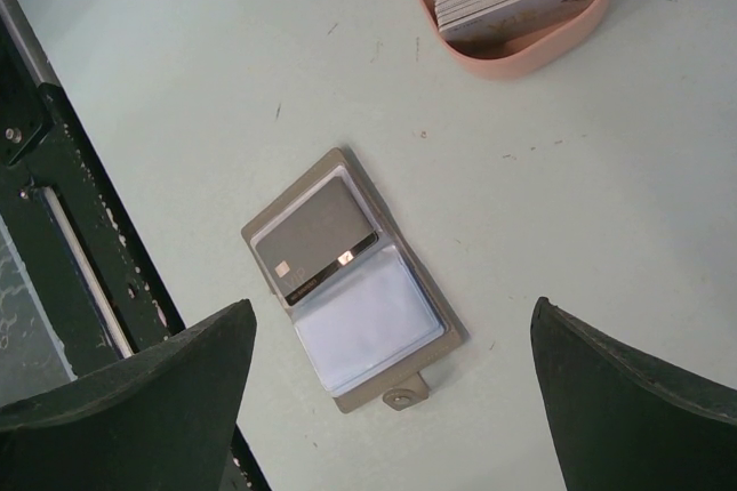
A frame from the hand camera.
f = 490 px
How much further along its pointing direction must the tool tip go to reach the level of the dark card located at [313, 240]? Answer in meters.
0.144 meters
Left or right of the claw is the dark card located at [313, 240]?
left
